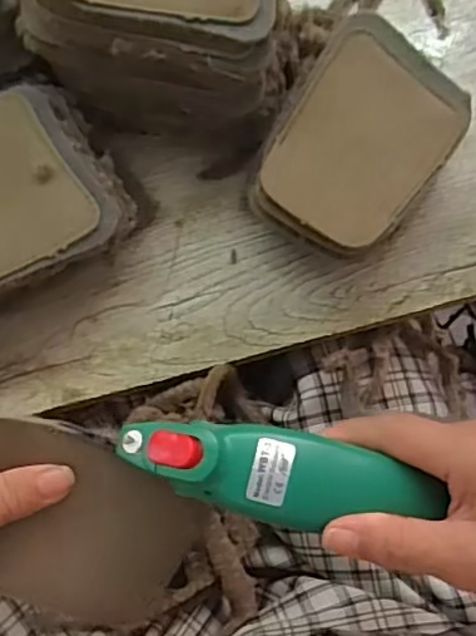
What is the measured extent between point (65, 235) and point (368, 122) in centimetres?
18.6

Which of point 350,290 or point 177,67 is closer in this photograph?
point 177,67

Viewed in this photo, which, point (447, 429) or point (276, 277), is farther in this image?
point (276, 277)

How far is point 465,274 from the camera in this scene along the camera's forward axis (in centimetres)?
47.0

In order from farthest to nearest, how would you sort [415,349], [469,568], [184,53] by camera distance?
[415,349], [184,53], [469,568]

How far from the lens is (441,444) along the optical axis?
279 millimetres

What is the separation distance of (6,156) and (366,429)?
0.25 meters

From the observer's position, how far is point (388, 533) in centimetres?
27.0

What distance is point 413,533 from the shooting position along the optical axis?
0.27 meters

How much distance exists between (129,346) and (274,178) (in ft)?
0.44

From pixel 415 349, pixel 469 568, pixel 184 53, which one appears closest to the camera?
pixel 469 568

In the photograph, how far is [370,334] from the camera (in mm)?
471

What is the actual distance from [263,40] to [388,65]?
8.1 centimetres

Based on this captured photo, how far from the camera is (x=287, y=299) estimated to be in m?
0.46

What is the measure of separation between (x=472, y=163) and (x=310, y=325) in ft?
0.52

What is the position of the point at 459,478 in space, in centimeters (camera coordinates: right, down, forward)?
(8.8, 6.4, 27.4)

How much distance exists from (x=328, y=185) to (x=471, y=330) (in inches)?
26.21

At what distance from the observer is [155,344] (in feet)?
1.49

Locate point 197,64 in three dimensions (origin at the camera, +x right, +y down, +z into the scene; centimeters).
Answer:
(-2.0, -13.1, 40.7)

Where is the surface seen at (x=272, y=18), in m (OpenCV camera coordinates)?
(0.019, -0.153, 0.402)

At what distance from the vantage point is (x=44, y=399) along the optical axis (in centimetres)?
44.3

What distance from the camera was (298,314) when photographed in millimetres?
460

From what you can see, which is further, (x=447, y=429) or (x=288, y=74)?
(x=288, y=74)
